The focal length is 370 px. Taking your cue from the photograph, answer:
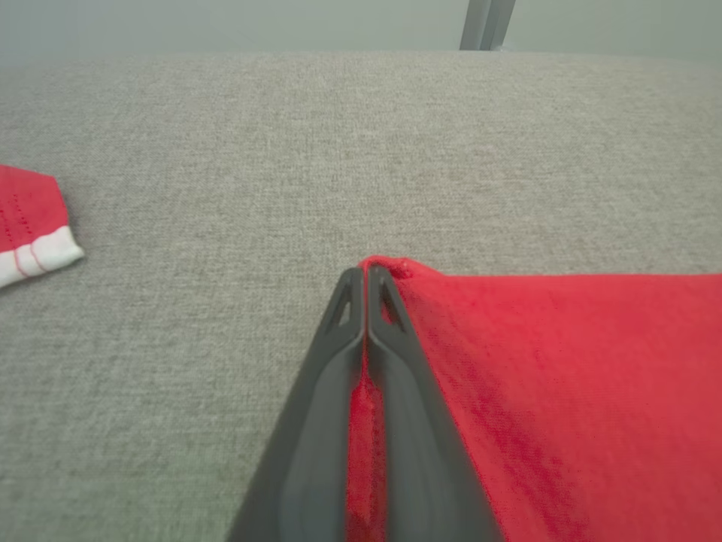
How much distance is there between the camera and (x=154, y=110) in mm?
164

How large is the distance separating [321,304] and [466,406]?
4.7 cm

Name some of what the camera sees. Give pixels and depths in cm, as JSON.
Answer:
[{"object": "metal post", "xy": [486, 23], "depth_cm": 49.6}]

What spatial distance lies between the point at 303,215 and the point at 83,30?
0.522 m

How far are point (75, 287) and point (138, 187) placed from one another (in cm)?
4.5

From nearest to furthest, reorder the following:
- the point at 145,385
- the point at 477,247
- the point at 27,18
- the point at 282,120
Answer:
1. the point at 145,385
2. the point at 477,247
3. the point at 282,120
4. the point at 27,18

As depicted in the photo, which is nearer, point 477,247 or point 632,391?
point 632,391

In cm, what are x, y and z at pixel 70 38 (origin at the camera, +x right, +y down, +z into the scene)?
(-36.5, -29.2, 43.0)

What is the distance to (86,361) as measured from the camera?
0.309 ft

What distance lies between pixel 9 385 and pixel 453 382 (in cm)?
11.4

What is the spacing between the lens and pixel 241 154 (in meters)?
0.145

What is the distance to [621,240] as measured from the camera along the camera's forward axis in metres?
0.124

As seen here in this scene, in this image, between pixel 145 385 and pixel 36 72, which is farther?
pixel 36 72

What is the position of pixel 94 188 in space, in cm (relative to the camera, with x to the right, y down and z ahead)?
(-9.9, -3.0, 13.2)

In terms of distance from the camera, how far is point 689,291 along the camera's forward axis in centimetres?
11.2

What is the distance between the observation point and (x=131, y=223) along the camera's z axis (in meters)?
0.122

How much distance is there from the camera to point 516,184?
0.139 metres

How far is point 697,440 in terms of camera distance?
8.6cm
